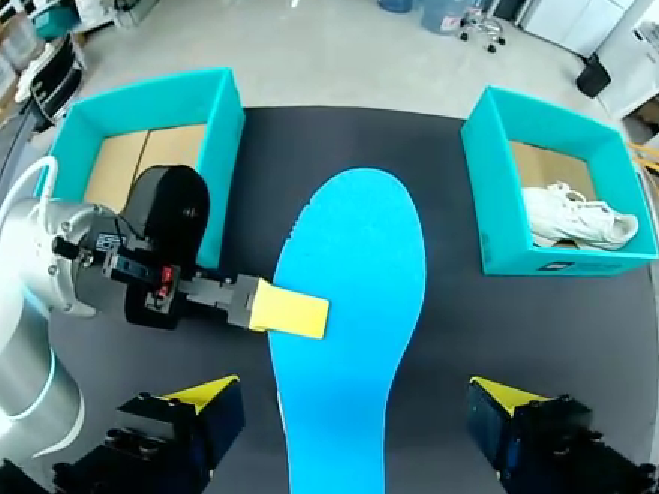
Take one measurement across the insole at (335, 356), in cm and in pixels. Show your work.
True size ≈ 7.1 cm
Edges: (270, 344), (396, 368)
Size in pixels = √((396 - 270)² + (368 - 344)²) = 128 px
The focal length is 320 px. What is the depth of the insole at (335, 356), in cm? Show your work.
Distance = focal length × true size / size in pixels = 320 × 7.1 / 128 = 17.8 cm
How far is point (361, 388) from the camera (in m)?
0.17
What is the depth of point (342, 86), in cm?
155.2
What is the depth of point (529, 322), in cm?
48.9
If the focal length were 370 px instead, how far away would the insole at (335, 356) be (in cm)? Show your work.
Distance = focal length × true size / size in pixels = 370 × 7.1 / 128 = 20.5 cm
